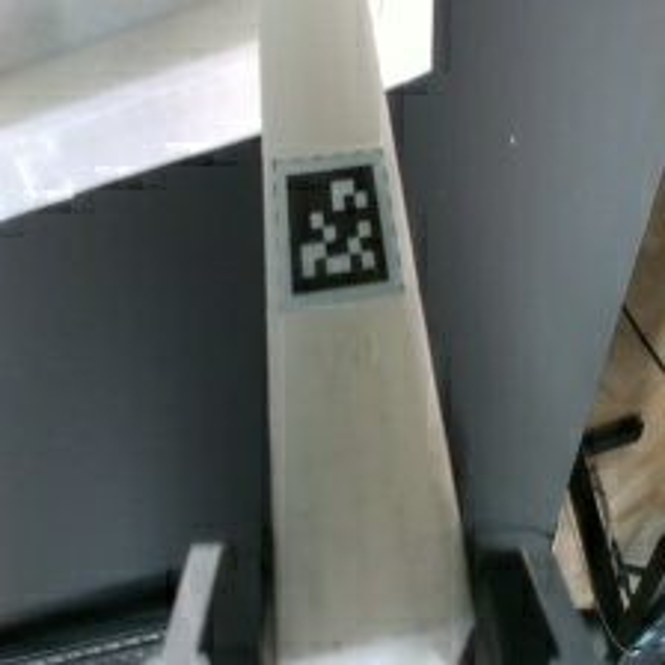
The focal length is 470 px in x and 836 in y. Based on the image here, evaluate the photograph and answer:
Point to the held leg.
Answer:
(345, 446)

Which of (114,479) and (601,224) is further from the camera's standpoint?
(114,479)

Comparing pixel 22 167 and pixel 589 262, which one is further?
pixel 589 262

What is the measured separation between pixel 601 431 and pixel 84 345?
7.824 feet

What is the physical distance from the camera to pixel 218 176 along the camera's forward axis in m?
0.266

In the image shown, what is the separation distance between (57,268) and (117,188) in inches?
2.20

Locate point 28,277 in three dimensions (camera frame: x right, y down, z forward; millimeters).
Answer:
(-187, -17, 285)

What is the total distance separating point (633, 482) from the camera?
8.116 feet

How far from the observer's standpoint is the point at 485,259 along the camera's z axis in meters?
0.320

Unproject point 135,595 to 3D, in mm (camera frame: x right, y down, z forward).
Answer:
(-217, 162, 504)

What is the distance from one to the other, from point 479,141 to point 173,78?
0.169 meters

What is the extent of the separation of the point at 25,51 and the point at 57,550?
1.041 feet

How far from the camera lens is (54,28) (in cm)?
21.2

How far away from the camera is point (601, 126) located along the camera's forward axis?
0.910 ft

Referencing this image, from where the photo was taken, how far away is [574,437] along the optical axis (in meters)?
0.448

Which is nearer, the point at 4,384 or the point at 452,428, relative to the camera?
the point at 4,384

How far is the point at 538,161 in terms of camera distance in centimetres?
28.5

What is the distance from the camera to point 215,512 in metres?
0.440
